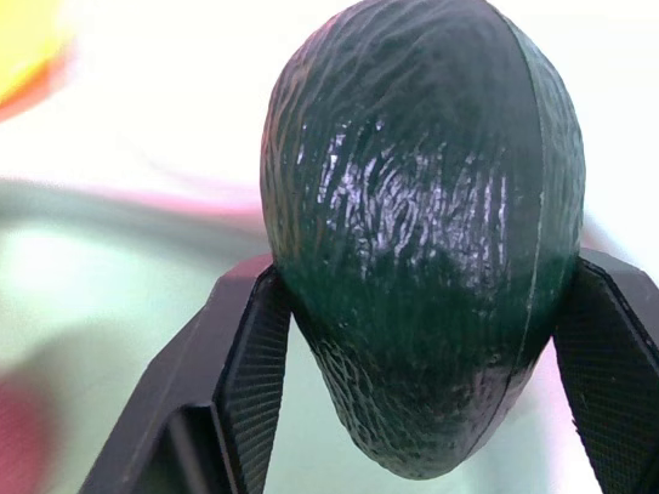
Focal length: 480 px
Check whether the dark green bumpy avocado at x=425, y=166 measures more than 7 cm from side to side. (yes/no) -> No.
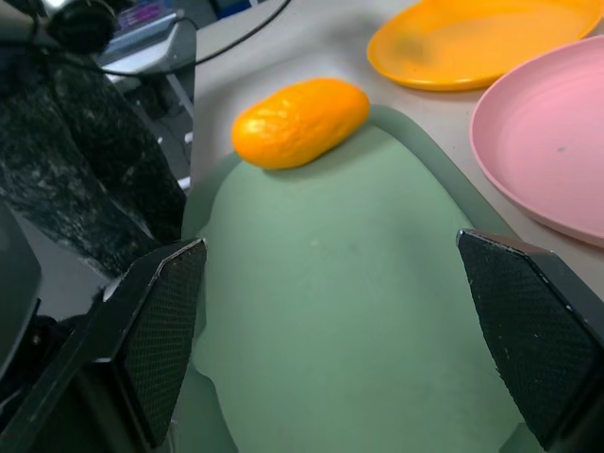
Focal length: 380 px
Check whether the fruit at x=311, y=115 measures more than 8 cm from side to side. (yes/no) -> No.
